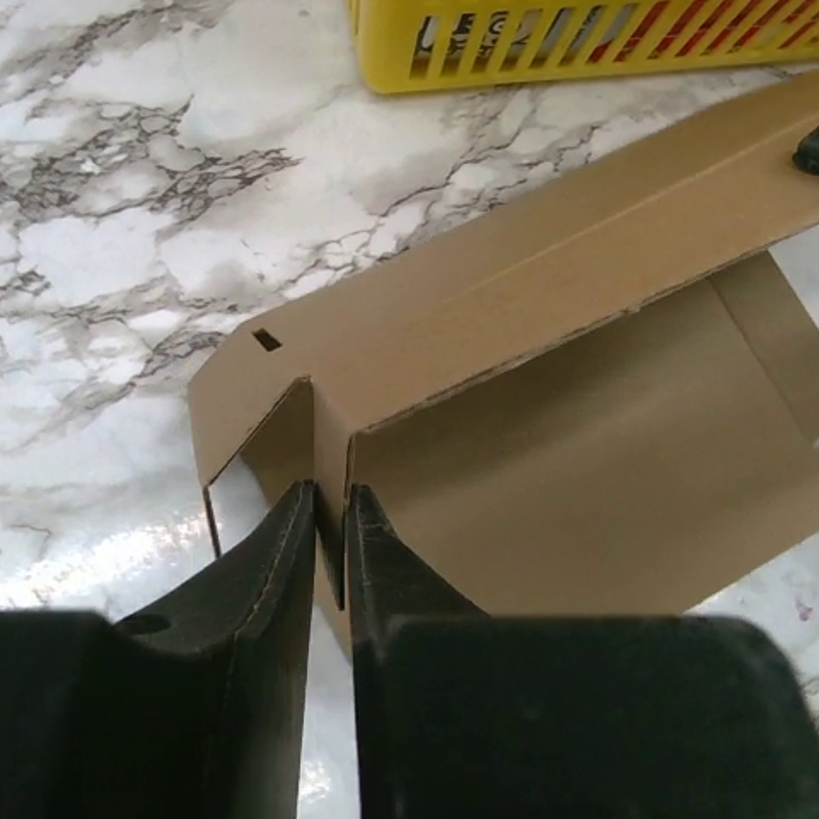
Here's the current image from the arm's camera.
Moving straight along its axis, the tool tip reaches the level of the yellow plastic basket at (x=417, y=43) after 218 mm.
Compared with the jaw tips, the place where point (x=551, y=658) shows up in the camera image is lower.
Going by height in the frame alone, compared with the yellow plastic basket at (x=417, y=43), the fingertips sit lower.
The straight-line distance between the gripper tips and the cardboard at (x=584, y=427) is 170 mm.
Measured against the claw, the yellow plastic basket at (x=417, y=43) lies right.
